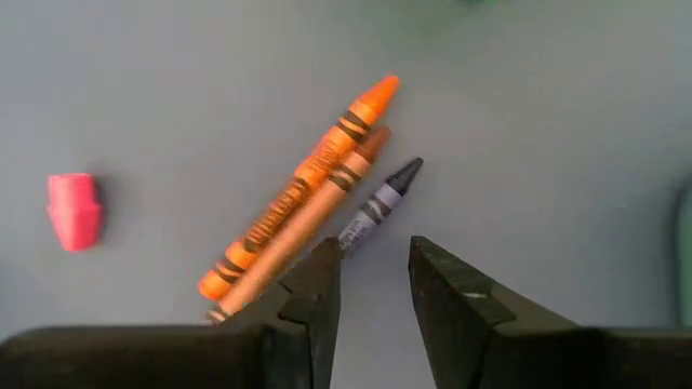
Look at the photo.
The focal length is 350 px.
the pink eraser measured length (inches) ... 1.0
the pink eraser distance from viewpoint (inches) ... 4.3
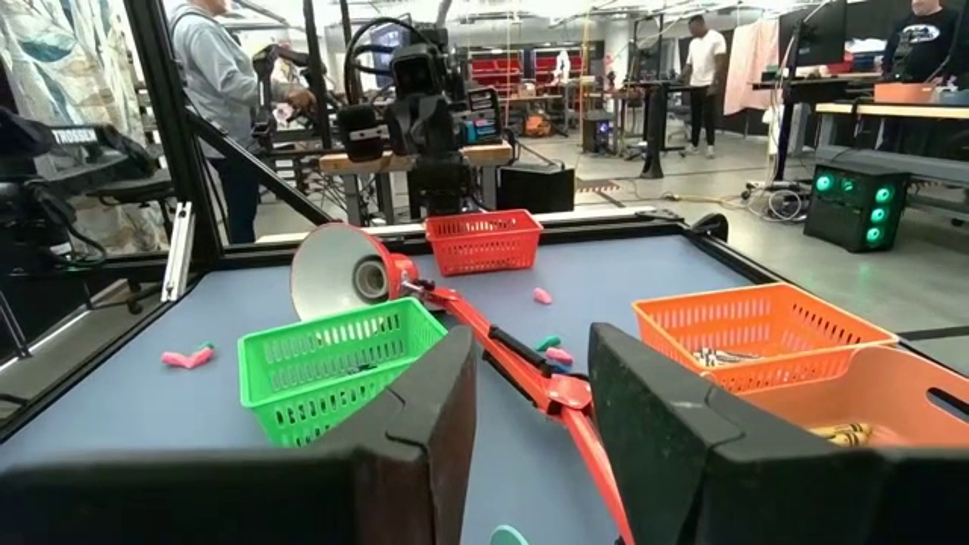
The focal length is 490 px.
the red bin distance from viewpoint (inches) ... 25.7
